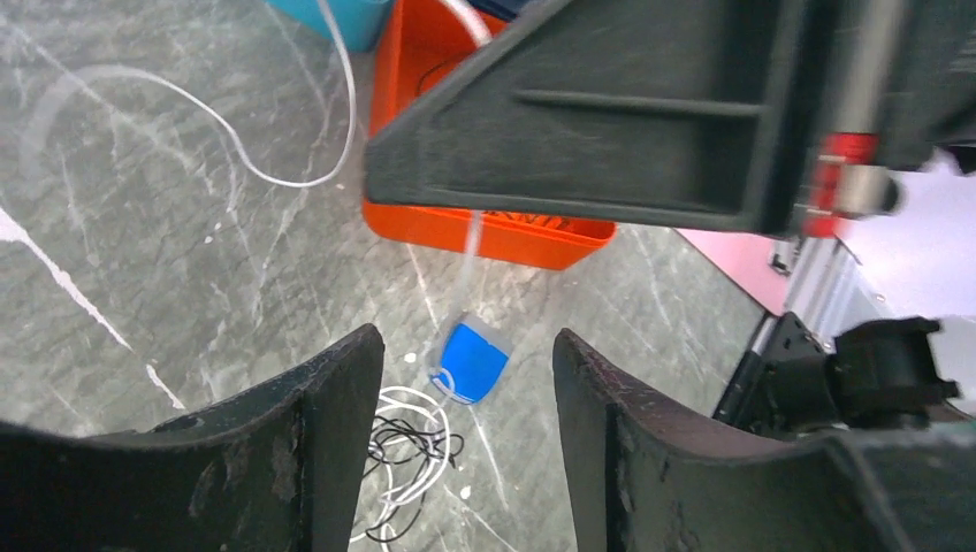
### from the fingertips, is the orange tray seen at (425, 43) under 20 inches away
Yes

### Does the small blue block seen at (475, 355) lie closer than 20 inches to the tips of the claw?
Yes

